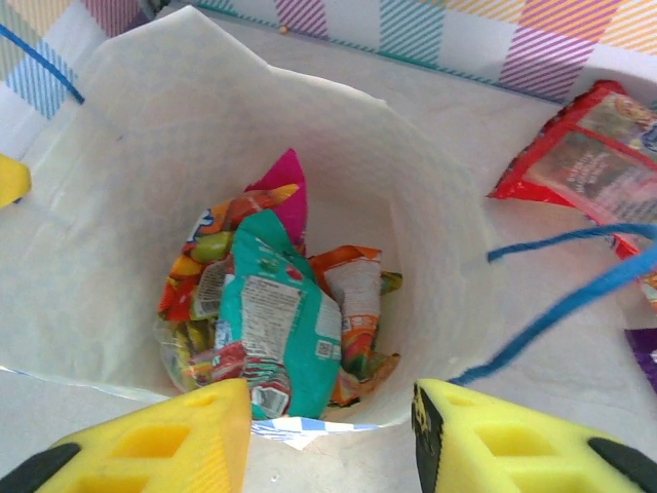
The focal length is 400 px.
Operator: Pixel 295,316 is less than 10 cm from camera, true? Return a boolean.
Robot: False
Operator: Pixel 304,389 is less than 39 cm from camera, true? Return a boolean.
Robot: True
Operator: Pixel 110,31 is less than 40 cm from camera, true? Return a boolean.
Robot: False
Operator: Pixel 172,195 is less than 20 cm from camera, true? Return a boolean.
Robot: False
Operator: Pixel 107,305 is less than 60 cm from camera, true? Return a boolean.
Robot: True
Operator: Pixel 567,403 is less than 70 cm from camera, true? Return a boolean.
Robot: True
